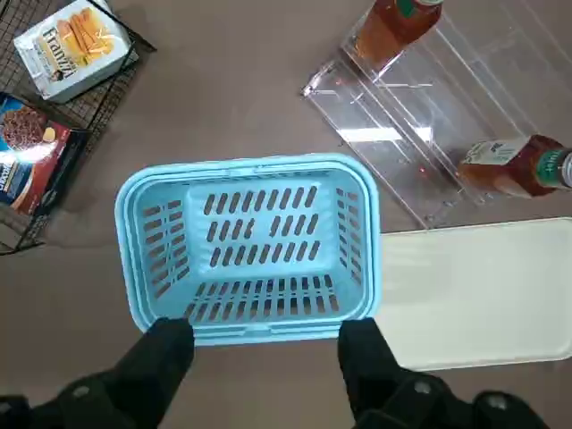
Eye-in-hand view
Input: Please tell me the depth of the point at (151,180) as seen from the camera. A rough figure will do.
Output: ~42 centimetres
Input: Please give distance of the point at (45,95) from the point at (459,265). A rough figure will do.
Output: ~74 centimetres
Input: How far into the scene is the point at (452,226), counting from the camera? A rough figure will do.
Output: ~60 centimetres
Input: depth from camera for the point at (45,95)
A rough figure will do.
Output: ~53 centimetres
